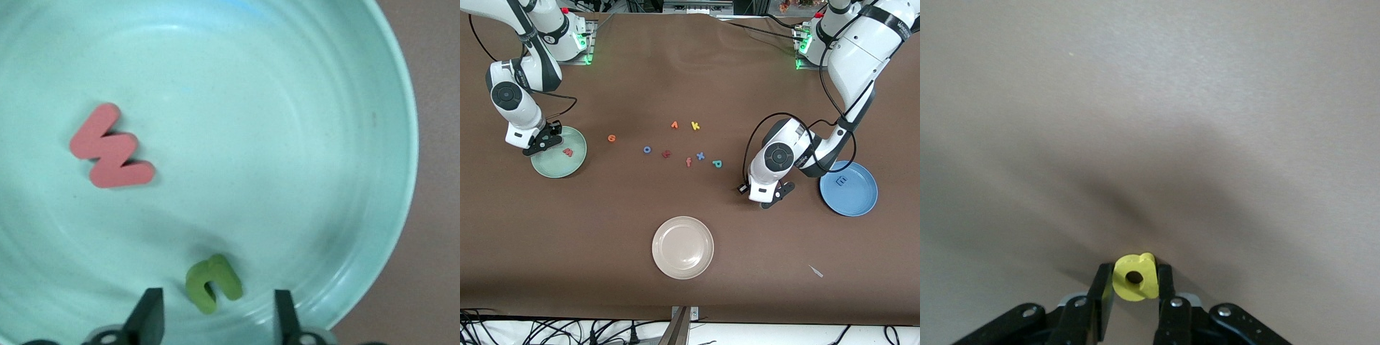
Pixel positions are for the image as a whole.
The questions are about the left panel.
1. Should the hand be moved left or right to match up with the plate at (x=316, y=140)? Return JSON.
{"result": "right"}
